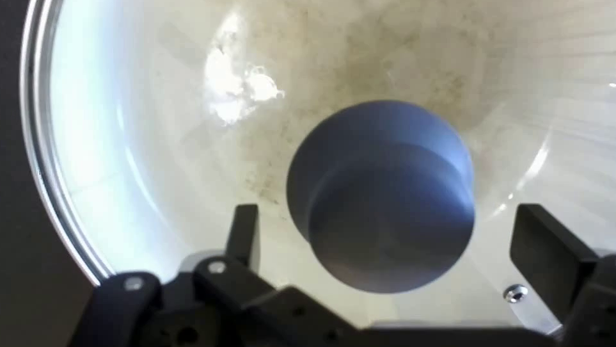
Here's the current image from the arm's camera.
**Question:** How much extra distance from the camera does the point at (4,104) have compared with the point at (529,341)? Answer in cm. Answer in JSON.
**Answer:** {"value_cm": 16.7}

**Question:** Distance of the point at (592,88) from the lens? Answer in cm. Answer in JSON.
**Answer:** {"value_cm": 23.8}

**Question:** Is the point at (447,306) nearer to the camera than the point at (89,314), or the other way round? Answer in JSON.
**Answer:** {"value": "point at (89,314)"}

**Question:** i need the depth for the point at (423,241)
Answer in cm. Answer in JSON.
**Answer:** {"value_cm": 14.8}

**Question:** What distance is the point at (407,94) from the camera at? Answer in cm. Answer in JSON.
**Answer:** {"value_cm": 25.5}

